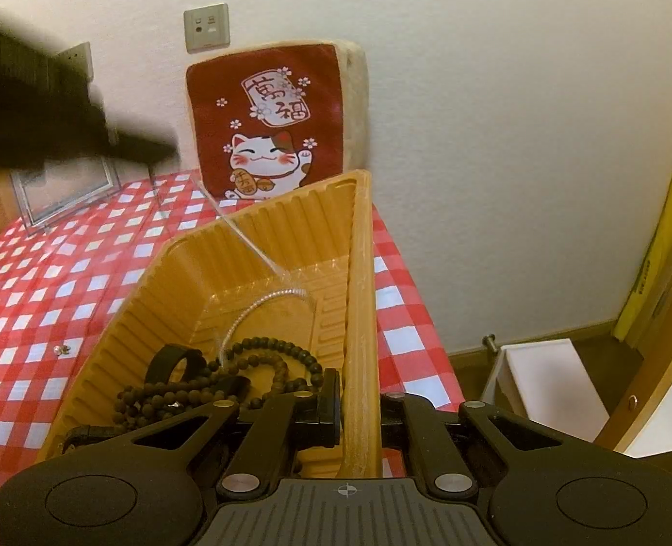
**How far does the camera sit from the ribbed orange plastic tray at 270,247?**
About 32.1 centimetres from the camera.

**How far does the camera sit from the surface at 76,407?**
About 16.9 centimetres from the camera.

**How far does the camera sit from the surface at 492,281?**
About 97.5 centimetres from the camera.

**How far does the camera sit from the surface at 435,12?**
About 55.9 centimetres from the camera.

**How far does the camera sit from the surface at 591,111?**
About 69.4 centimetres from the camera.

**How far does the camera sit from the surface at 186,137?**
About 64.9 centimetres from the camera.

